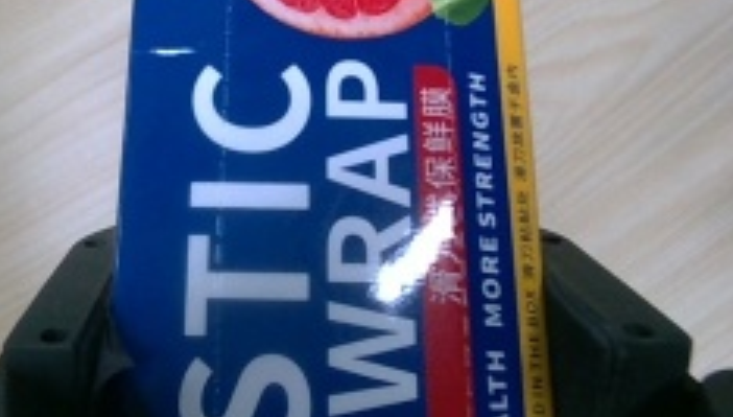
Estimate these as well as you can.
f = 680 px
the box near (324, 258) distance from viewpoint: 3.4in
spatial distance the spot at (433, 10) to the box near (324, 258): 1.5in
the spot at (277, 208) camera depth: 3.4in
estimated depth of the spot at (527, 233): 3.7in
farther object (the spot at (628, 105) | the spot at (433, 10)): The spot at (628, 105)
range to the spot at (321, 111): 3.6in
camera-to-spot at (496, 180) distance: 3.7in
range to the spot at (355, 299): 3.4in
